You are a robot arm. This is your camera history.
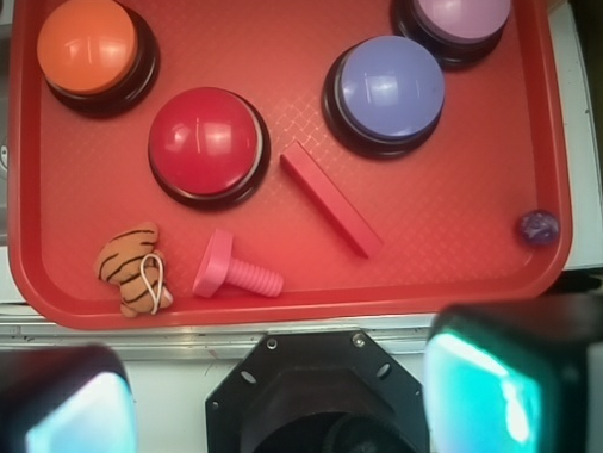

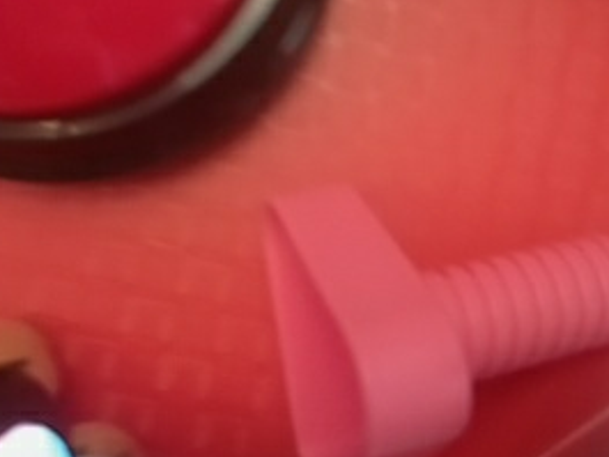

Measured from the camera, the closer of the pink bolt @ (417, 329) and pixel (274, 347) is the pink bolt @ (417, 329).
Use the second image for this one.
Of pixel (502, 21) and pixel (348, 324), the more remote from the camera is pixel (502, 21).
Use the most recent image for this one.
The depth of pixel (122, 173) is 118mm.
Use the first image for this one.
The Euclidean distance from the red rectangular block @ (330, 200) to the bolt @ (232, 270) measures 78mm.
